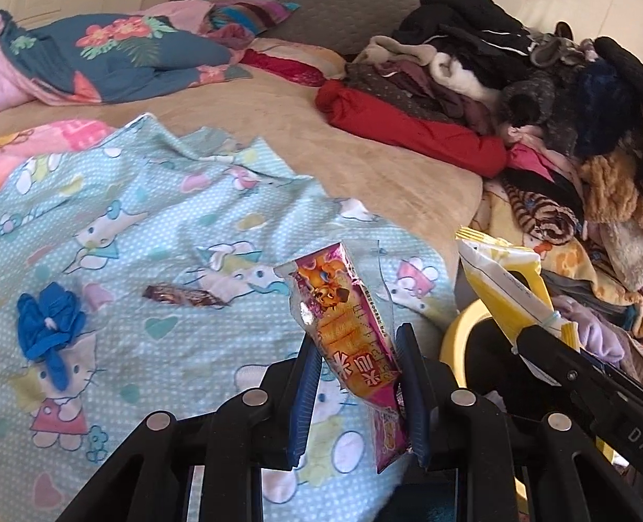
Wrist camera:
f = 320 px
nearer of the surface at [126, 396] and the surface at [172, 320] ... surface at [126, 396]
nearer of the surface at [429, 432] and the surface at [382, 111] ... surface at [429, 432]
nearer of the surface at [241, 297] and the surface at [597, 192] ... surface at [241, 297]
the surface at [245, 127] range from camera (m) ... 0.63
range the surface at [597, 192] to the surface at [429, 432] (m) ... 0.89
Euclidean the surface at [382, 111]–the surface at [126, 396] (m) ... 0.77
